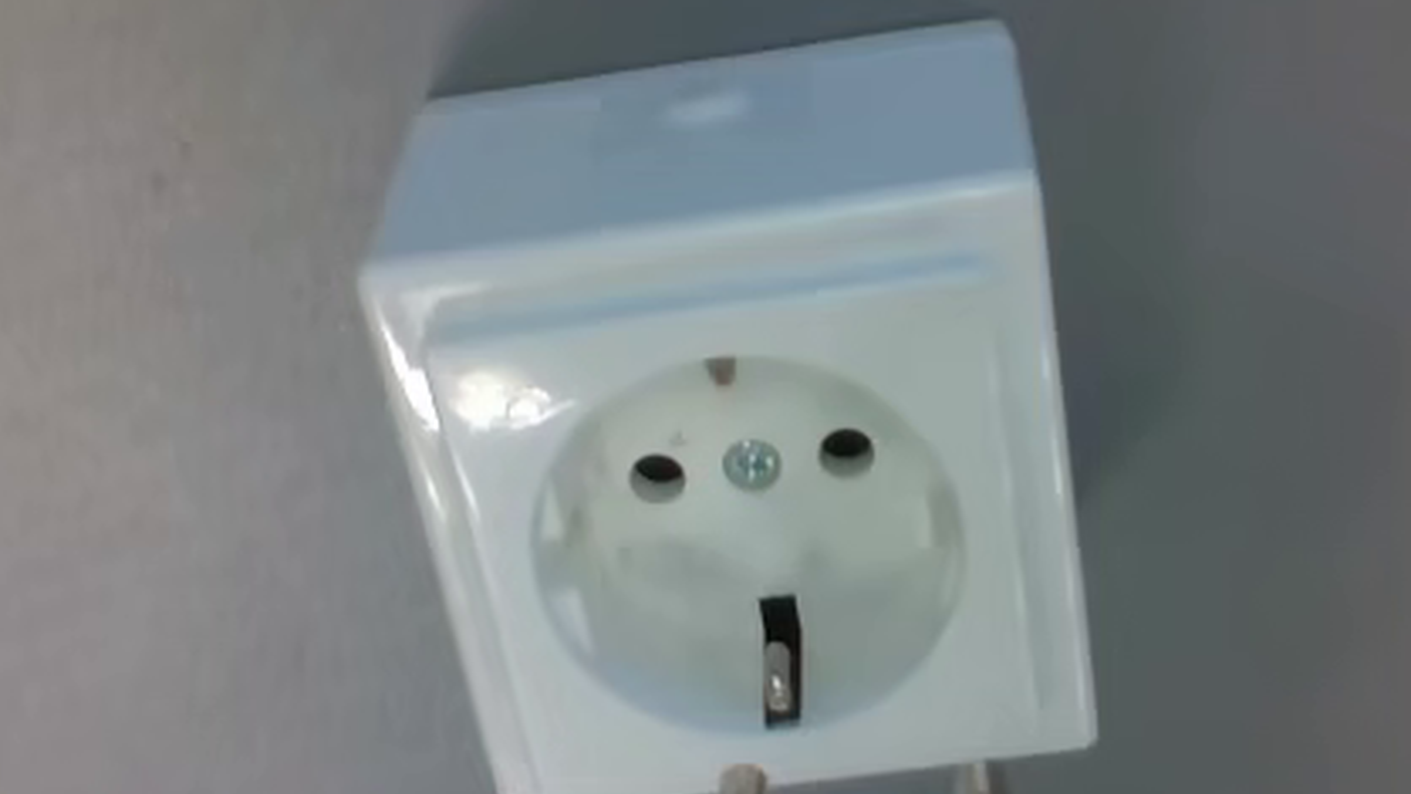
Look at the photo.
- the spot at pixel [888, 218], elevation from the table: 4.8 cm
